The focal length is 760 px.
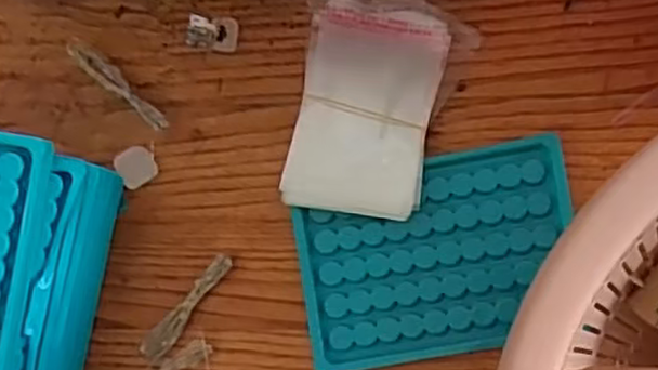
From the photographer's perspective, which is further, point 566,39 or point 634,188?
point 566,39

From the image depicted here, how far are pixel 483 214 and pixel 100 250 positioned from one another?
18.8cm

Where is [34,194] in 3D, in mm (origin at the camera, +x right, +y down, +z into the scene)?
(-128, 5, 357)

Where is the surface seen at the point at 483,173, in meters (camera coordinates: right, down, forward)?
(0.075, -0.006, 0.363)

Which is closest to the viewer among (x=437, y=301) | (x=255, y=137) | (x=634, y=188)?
(x=634, y=188)

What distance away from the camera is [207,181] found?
404 millimetres

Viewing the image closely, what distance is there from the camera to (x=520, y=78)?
1.218 ft

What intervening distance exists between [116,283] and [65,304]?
0.033 metres

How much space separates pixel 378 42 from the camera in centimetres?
38.4

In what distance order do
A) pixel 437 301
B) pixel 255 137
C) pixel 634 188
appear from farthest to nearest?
pixel 255 137 > pixel 437 301 > pixel 634 188

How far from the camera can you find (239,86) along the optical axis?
1.328ft

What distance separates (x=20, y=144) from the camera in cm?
36.0

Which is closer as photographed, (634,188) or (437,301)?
(634,188)

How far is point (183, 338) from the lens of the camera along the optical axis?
0.384 meters

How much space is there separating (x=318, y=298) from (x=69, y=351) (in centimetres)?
12.0

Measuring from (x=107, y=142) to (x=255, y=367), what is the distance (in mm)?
141

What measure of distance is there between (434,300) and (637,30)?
0.537 feet

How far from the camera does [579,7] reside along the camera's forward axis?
36.9 centimetres

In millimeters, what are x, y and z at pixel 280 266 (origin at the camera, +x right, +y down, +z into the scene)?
(-23, 41, 381)

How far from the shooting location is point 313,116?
37.8 centimetres

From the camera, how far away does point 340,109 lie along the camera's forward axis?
1.236 ft
